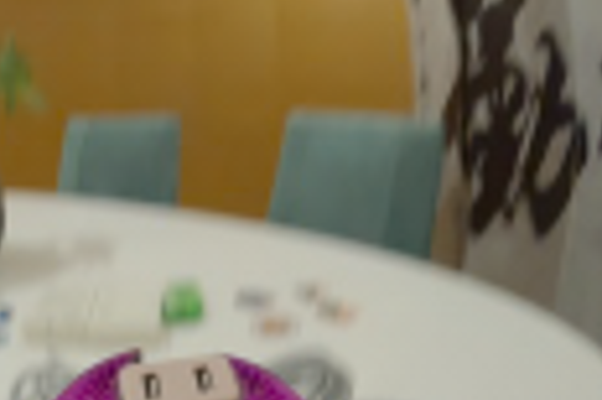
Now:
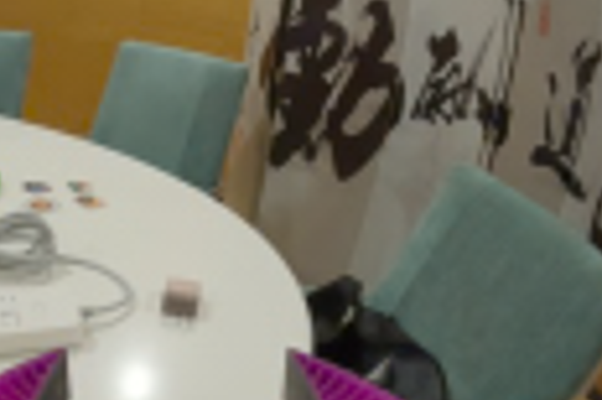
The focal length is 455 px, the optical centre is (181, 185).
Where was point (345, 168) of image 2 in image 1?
[542, 225]
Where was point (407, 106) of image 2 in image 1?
[592, 142]
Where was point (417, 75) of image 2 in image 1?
[597, 105]
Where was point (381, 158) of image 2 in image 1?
[572, 206]
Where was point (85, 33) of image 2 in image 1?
[223, 121]
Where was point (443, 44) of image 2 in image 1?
out of view
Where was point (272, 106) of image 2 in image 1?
[467, 168]
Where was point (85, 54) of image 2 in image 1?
[226, 144]
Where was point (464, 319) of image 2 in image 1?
out of view
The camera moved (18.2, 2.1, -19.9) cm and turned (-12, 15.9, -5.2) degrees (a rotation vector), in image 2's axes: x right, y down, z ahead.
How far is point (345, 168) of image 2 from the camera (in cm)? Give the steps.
Match in image 1: (542, 225)
Lens distortion: too large to triangulate
Estimated depth ~ 150.3 cm
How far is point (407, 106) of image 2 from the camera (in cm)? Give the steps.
Match in image 1: (592, 142)
Lens distortion: too large to triangulate
Estimated depth ~ 134.9 cm
